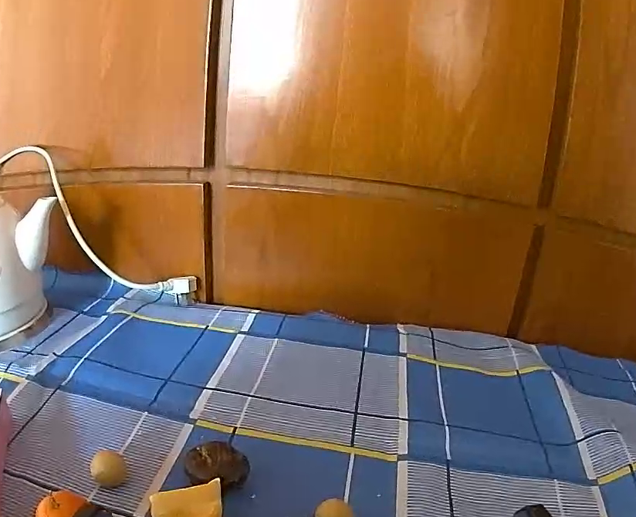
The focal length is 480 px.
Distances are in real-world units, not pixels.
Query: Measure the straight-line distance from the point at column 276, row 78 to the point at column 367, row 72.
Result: approx 3.9 inches
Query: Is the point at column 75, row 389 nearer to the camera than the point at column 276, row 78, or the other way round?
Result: The point at column 75, row 389.
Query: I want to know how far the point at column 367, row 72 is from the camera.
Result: 19.6 inches, roughly.
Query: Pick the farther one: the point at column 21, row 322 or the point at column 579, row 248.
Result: My answer is the point at column 579, row 248.
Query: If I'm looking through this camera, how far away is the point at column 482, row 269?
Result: It's roughly 21.7 inches from the lens.
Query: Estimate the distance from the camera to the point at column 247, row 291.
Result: About 23.4 inches from the camera.
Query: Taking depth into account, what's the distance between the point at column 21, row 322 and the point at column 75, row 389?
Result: Just about 5.7 inches.
